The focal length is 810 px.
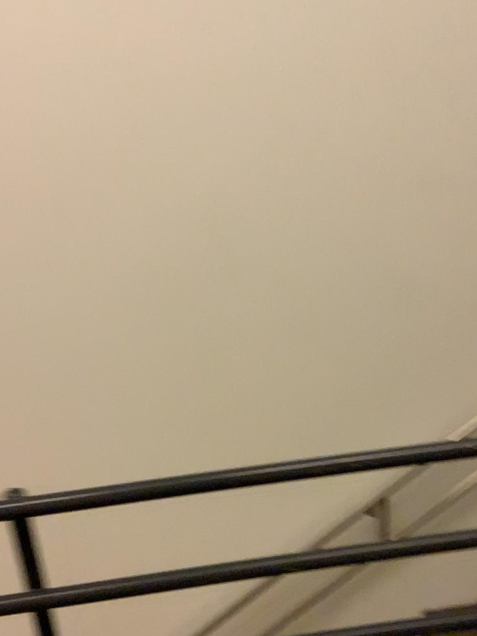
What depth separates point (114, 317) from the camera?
250 cm

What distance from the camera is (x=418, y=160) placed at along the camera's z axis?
2.40m

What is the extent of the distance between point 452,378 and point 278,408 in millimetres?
598

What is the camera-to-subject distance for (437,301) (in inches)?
101

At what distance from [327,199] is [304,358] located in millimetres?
521

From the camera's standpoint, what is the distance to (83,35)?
2207mm

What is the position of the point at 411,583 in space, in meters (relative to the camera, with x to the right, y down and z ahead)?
(0.67, 1.03, 3.05)

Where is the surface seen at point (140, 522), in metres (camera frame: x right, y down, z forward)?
(-0.34, 0.71, 2.77)

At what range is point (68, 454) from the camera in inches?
104

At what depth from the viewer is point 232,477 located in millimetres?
1270

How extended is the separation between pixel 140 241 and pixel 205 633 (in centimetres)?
145

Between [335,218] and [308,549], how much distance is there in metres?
0.98

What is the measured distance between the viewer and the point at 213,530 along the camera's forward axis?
2751mm

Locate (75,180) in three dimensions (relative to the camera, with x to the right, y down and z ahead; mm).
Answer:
(-462, -392, 2341)

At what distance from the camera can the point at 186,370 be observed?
8.45 ft

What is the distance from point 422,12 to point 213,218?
82 cm

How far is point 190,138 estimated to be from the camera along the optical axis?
7.63 feet
